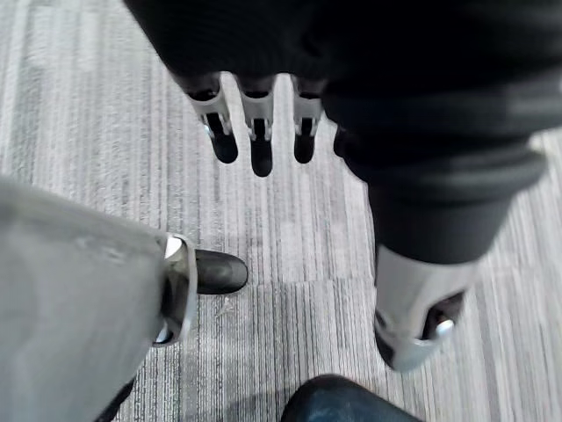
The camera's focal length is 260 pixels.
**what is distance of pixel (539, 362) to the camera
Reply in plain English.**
I'd say 66.1 centimeters.

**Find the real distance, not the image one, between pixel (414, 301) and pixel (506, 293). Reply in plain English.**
I'd say 78.4 centimeters.

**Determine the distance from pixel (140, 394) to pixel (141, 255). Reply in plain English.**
Approximately 37.2 centimeters.

